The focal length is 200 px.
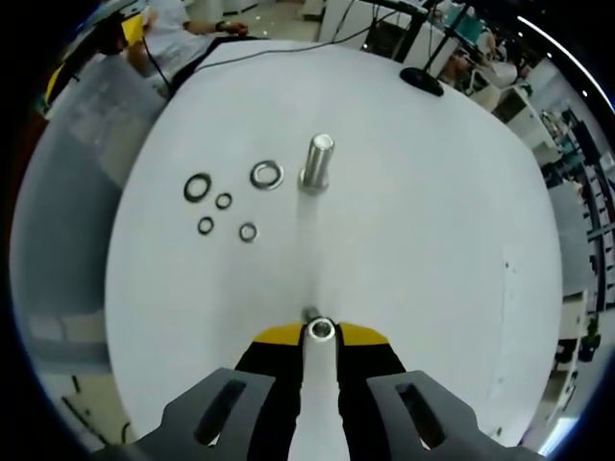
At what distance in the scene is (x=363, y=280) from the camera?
0.618 feet

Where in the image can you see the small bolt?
[322, 331]

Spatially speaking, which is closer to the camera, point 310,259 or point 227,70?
point 310,259

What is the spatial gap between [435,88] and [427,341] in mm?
461

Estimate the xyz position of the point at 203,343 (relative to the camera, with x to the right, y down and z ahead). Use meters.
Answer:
(-0.105, 0.102, 0.152)

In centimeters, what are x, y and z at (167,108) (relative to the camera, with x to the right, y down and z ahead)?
(-23.5, -20.4, 21.5)

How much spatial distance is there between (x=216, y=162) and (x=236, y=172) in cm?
3.0

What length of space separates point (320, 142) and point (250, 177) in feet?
0.30

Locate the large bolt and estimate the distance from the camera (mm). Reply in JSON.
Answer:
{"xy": [317, 163], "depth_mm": 161}

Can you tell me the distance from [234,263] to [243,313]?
0.05 metres

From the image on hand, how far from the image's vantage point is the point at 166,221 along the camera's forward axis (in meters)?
0.17

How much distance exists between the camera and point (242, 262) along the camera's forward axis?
0.582ft

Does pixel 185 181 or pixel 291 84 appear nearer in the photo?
pixel 185 181

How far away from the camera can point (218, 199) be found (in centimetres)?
18.9

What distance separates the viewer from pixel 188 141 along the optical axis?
202mm

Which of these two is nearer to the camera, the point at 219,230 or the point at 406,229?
the point at 219,230

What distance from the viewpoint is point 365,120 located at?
0.24m

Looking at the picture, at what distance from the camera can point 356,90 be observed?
0.864ft

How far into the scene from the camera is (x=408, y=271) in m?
0.20
